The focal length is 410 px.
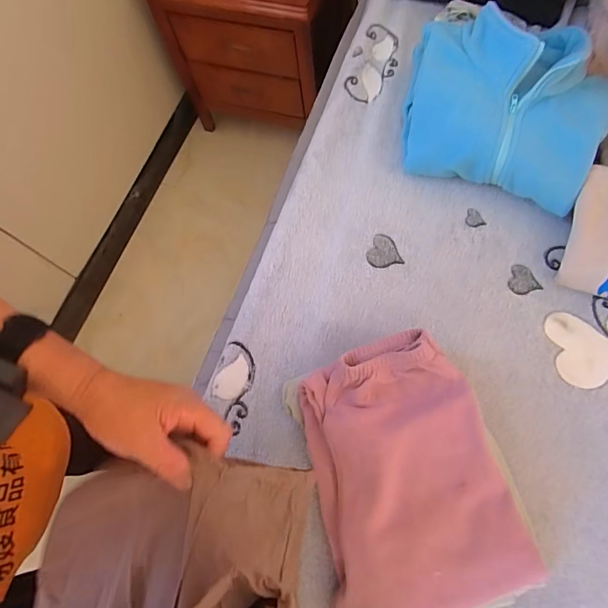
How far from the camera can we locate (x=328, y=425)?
18.20 inches

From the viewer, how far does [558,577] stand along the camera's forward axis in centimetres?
43.9

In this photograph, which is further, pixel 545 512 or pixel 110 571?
pixel 545 512

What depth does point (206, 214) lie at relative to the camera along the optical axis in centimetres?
133.7

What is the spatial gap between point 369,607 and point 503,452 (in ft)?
0.752

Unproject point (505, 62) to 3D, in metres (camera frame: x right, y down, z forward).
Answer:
(0.272, -0.325, 0.527)

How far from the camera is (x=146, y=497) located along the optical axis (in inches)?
13.64

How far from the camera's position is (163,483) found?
1.129 ft

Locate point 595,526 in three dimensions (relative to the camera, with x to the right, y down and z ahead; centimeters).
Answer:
(33.0, 25.1, 45.3)

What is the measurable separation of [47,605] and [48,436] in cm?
27.2

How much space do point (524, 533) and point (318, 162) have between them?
55.6cm

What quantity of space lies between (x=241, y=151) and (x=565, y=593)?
1358 mm

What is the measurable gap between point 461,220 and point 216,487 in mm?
487

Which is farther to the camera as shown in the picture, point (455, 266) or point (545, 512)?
point (455, 266)

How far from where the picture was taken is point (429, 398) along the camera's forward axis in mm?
461

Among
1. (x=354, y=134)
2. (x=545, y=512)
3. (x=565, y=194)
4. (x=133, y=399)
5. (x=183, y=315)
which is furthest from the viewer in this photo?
(x=183, y=315)

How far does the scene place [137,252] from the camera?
127.3 centimetres

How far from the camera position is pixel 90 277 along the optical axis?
1.206 meters

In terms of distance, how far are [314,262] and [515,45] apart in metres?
0.395

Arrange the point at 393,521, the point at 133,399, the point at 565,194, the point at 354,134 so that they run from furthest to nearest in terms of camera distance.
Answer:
the point at 354,134
the point at 565,194
the point at 393,521
the point at 133,399

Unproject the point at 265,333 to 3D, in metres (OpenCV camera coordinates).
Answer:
(-0.051, 0.040, 0.561)

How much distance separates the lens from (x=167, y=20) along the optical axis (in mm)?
1072

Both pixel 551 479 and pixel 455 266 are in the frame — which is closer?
pixel 551 479
